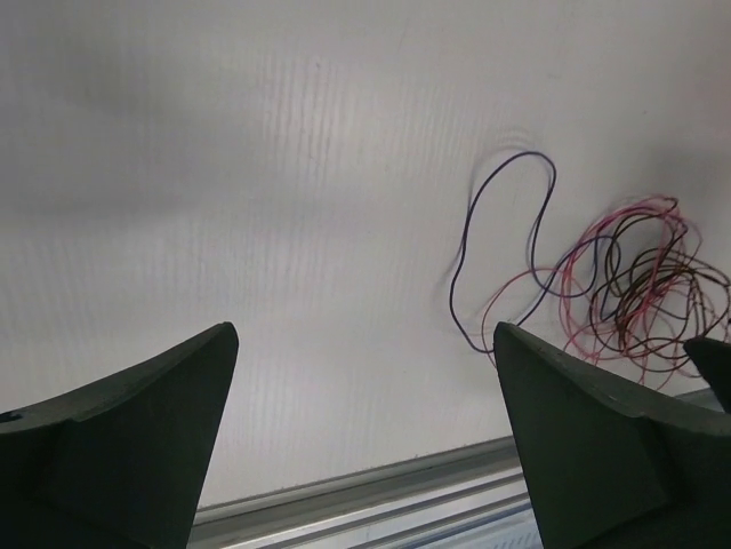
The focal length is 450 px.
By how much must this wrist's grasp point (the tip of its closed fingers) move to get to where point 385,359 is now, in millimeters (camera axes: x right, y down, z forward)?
(12, 31, 129)

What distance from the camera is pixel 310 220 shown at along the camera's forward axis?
0.221 m

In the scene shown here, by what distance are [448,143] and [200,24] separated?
0.416 feet

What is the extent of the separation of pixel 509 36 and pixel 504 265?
130 mm

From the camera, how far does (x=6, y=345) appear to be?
0.619 feet

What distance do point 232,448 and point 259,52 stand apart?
209 millimetres

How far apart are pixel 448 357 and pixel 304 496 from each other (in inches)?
5.33

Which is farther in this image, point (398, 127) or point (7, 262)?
point (398, 127)

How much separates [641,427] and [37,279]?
0.214 m

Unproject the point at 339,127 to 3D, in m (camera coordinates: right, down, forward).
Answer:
(-0.013, -0.071, 0.208)

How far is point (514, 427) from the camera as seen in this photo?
0.422ft

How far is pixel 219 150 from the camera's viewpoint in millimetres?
191

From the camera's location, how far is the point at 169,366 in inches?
3.99

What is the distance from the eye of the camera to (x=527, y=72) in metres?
0.236

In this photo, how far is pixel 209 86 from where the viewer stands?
0.180 meters

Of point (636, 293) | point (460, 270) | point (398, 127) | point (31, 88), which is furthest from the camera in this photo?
point (636, 293)

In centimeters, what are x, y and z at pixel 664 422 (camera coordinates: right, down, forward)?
(4.5, 2.1, 6.7)

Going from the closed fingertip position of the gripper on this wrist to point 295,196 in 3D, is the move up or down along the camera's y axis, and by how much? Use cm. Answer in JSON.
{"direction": "up", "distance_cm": 5.8}

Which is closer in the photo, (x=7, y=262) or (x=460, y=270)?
(x=7, y=262)

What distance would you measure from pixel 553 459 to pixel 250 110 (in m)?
0.171

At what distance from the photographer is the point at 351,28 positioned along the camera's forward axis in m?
0.192

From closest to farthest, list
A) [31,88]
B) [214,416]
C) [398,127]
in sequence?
[214,416] → [31,88] → [398,127]

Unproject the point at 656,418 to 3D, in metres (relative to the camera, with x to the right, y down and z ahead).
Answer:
(0.046, 0.022, 0.071)

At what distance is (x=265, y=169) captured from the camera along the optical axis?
202 mm

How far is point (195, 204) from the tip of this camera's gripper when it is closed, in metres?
0.101

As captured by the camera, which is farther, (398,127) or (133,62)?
(398,127)

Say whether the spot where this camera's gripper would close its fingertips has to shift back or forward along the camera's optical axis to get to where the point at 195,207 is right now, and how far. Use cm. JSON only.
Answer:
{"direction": "forward", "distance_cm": 4.7}
